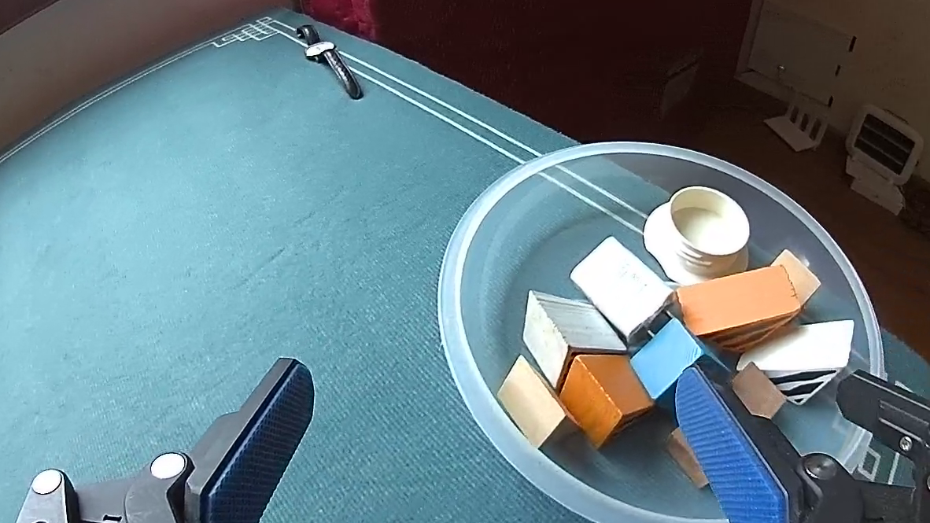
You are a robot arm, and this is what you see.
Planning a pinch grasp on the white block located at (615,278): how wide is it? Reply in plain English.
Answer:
Roughly 3.0 cm.
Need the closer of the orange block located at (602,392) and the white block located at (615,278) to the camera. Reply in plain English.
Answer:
I'd say the orange block.
